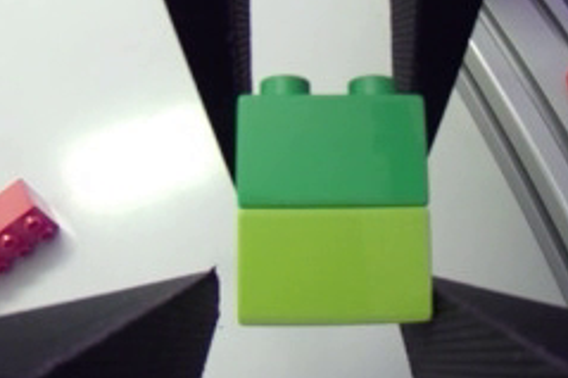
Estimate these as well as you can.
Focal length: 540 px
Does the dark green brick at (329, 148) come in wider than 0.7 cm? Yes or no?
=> Yes.
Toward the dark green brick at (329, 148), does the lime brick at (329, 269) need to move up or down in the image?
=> Up.
